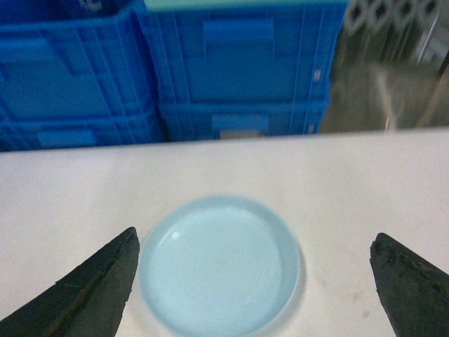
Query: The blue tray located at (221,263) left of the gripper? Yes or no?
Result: Yes
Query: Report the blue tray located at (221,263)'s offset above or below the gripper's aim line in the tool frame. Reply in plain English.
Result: The TCP, moving up or down in the end effector's frame to center on the blue tray located at (221,263), needs to go 19.2 cm down.
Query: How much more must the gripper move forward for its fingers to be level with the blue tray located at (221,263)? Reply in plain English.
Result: Only counting the approach direction, the blue tray located at (221,263) is forward of the fingertip plane by 16.2 cm.
